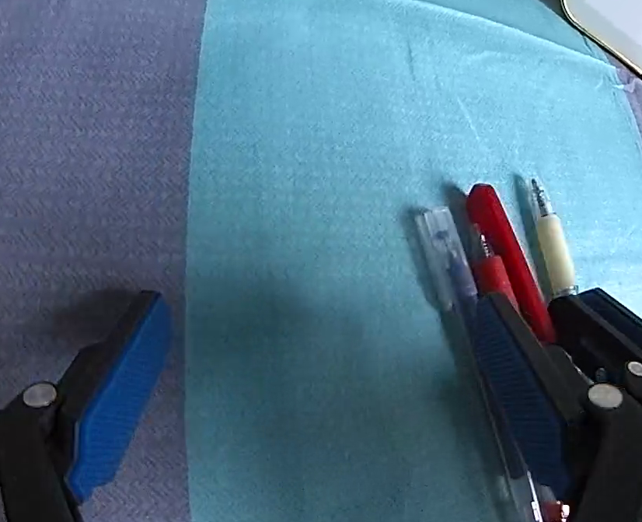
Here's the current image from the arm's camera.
measured depth of the spot at column 382, row 150: 16.5 centimeters
spatial distance the spot at column 60, row 389 to the spot at column 133, row 11: 13.4 centimeters
sensor-to-spot at column 60, row 389 distance: 8.1 centimeters
